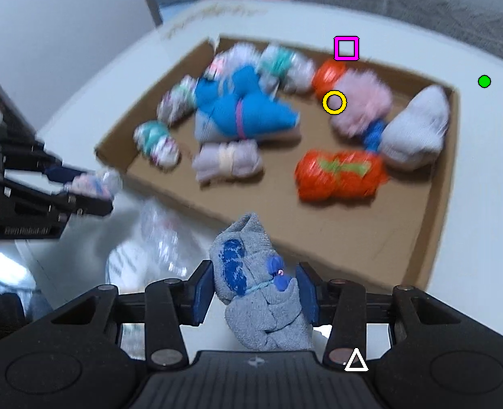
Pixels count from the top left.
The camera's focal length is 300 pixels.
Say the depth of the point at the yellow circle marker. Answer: 23.8 centimetres
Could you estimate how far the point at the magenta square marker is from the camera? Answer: 33.8 centimetres
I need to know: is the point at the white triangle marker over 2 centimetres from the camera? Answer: yes
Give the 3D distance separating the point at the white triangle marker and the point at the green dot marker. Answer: 39.4 centimetres
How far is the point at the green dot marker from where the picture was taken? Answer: 27.1 centimetres
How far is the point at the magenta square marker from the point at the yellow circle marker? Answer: 16.1 centimetres
